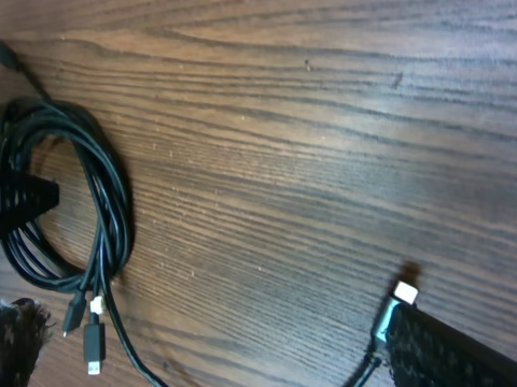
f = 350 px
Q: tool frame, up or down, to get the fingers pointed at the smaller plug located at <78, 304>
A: Down
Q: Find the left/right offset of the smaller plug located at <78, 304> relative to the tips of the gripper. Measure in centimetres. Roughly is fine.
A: Left 10 cm
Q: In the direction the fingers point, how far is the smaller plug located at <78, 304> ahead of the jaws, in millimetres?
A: 108 mm
